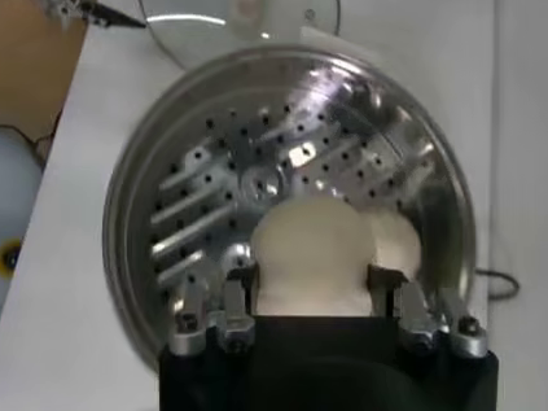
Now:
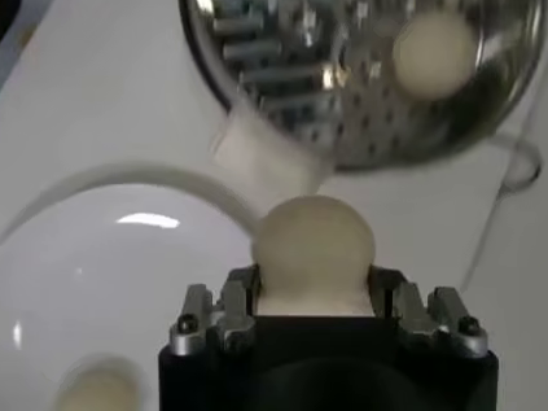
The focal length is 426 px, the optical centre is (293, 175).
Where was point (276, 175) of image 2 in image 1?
hidden
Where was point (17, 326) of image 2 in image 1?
out of view
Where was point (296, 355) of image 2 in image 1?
on the gripper
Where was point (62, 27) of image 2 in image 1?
[19, 299]
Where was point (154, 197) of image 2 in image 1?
out of view
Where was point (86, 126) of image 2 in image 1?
[69, 389]
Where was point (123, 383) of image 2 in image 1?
out of view
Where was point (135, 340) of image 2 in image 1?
out of view
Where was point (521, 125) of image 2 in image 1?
[489, 205]
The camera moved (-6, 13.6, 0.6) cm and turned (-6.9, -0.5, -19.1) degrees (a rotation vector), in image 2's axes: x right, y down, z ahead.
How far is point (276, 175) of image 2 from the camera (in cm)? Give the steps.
In image 1: hidden, so can't triangulate
Depth by eye ≈ 51.3 cm
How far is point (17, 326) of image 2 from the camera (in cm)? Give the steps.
In image 1: out of view, so can't triangulate
Depth by eye ≈ 43.8 cm
